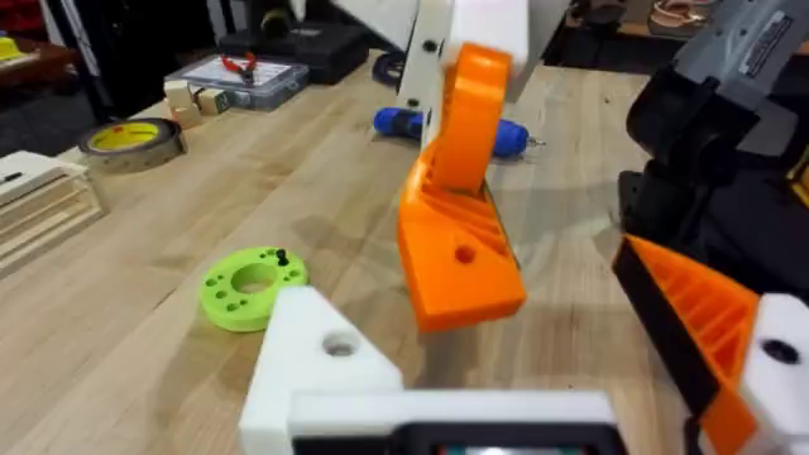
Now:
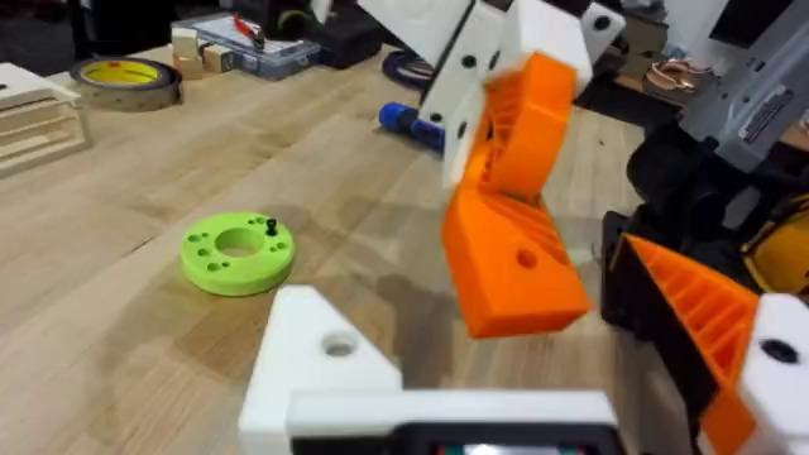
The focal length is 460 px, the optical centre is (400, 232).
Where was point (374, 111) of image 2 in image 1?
[369, 120]
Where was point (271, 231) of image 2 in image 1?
[282, 262]
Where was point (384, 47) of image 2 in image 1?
[372, 52]
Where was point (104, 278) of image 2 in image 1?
[135, 336]
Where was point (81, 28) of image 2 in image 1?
[95, 95]
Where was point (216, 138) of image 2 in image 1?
[222, 179]
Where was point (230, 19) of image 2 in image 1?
[219, 61]
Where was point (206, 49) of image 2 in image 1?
[200, 95]
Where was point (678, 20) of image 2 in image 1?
out of view
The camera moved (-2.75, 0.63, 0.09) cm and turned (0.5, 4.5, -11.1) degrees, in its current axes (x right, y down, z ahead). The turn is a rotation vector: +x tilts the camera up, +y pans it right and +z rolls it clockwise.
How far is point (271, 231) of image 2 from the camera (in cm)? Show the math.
Match in image 1: (282, 262)
Lens distortion: small
Without the rotation = (282, 262) rotated by (-0.5, -4.5, 11.1) degrees = (239, 239)
Disparity in x = 239 - 271 = -32 px
Pixels from centre = 239 - 400 = -161 px
Depth = (focal length × move right - pixels from centre × move ahead) / disparity = (460 × (-2.75) - (-161) × 0.09) / (-32) = (-1265 - (-14.49)) / (-32) = -1250.51 / (-32) = 39.1 cm
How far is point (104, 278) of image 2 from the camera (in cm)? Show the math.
Match in image 1: (135, 336)
Lens distortion: small
Without the rotation = (135, 336) rotated by (-0.5, -4.5, 11.1) degrees = (68, 286)
Disparity in x = 68 - 104 = -36 px
Pixels from centre = 68 - 400 = -332 px
Depth = (focal length × move right - pixels from centre × move ahead) / disparity = (460 × (-2.75) - (-332) × 0.09) / (-36) = (-1265 - (-29.88)) / (-36) = -1235.12 / (-36) = 34.3 cm
